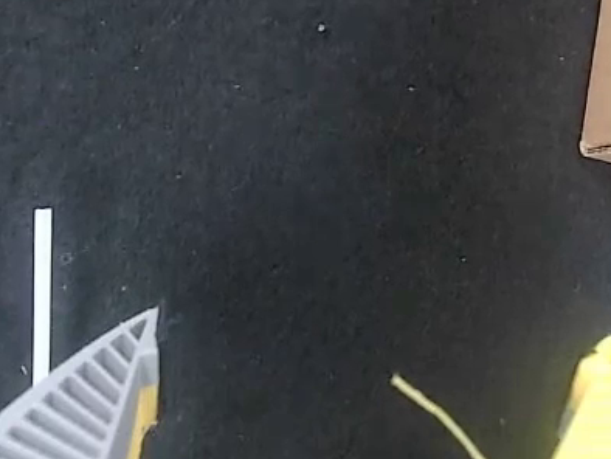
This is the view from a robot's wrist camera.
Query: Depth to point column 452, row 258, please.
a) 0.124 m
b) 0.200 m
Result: b
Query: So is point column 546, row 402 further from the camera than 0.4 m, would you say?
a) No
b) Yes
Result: a
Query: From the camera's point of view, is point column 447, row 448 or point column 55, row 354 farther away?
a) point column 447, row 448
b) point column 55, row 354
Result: a
